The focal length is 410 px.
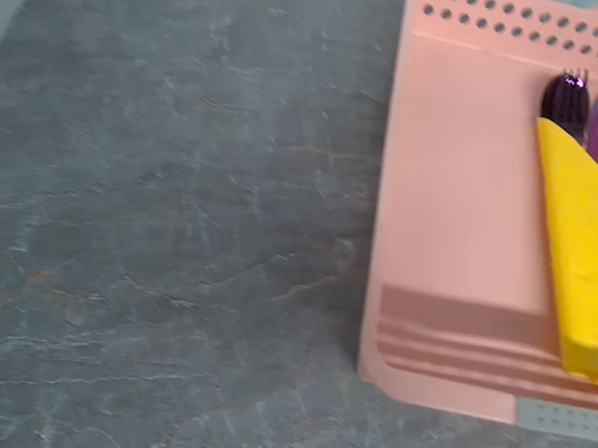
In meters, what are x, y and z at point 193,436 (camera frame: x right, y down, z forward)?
(-0.055, 0.107, 0.224)

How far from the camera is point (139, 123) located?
0.308m

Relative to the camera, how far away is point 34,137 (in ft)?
0.992

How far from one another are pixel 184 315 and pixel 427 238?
159mm

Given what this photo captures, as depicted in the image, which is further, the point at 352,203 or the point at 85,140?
the point at 85,140

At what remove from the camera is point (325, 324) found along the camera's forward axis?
9.77 inches

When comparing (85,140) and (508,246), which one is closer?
(508,246)

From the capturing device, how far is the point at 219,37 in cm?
34.2

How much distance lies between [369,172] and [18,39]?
0.268 meters

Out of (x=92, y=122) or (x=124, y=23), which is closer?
(x=92, y=122)

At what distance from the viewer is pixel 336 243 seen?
10.61 inches

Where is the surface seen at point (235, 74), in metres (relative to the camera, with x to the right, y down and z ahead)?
(-0.044, -0.103, 0.326)

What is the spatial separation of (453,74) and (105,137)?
0.260 m

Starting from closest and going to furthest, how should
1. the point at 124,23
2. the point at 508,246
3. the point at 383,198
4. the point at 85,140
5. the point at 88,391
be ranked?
the point at 383,198 < the point at 88,391 < the point at 508,246 < the point at 85,140 < the point at 124,23

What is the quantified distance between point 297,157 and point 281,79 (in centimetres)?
6.6

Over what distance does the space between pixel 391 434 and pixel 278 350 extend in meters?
0.079

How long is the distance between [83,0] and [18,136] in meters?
0.119

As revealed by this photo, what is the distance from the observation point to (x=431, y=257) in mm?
263

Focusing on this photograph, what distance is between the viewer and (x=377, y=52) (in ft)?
1.108

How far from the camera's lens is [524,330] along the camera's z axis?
9.62 inches

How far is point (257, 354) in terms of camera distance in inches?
9.53

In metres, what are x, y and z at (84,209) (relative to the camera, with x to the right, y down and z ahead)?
(-0.131, -0.007, 0.281)

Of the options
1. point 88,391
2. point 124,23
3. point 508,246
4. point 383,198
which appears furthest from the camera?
point 124,23
